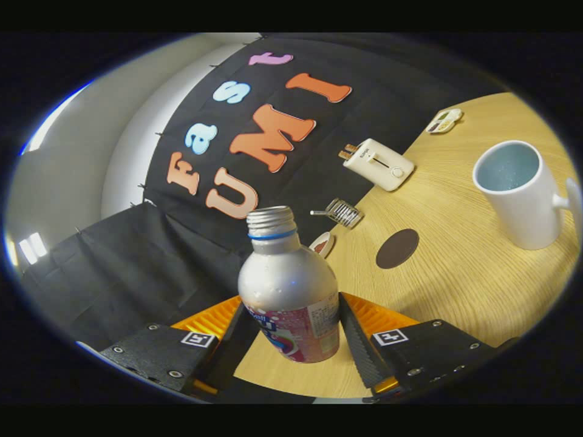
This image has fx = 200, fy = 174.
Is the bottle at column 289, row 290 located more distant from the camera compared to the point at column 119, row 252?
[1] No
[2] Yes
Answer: [1] No
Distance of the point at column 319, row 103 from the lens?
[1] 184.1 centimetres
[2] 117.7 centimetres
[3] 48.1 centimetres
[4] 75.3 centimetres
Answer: [4] 75.3 centimetres
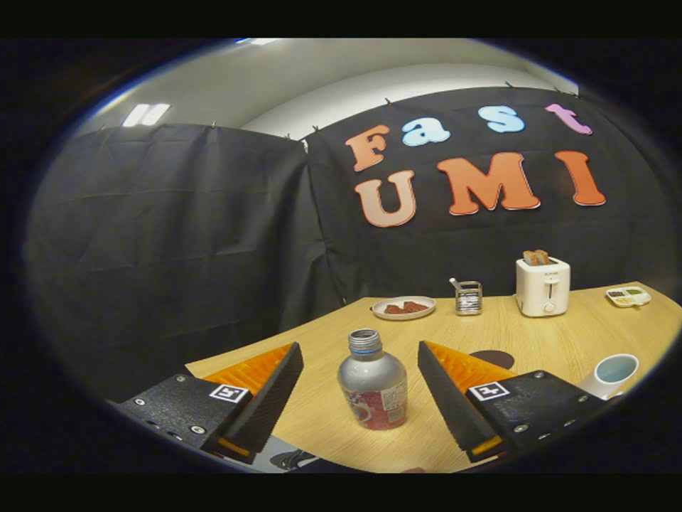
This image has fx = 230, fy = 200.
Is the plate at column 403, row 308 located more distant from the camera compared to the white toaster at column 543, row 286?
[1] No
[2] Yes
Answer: [2] Yes
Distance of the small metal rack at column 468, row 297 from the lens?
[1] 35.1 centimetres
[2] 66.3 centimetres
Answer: [2] 66.3 centimetres
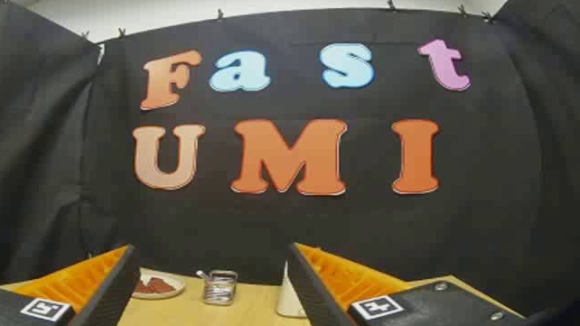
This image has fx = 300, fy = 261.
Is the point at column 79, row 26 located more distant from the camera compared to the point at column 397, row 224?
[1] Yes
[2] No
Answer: [1] Yes
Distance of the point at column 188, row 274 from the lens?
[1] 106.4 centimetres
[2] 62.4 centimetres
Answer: [1] 106.4 centimetres
